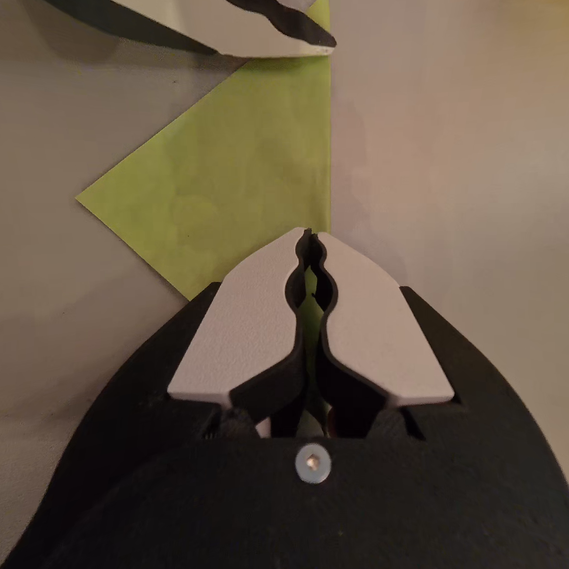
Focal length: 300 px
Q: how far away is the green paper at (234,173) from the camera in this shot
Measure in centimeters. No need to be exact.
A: About 14 centimeters.
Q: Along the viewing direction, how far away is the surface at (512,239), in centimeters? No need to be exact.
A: About 16 centimeters.
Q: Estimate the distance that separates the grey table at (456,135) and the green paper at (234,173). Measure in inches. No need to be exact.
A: About 5 inches.
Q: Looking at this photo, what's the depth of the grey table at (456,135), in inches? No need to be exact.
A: About 6 inches.
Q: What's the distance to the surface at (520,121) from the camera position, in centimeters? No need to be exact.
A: About 16 centimeters.
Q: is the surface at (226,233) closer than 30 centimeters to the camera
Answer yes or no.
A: Yes.
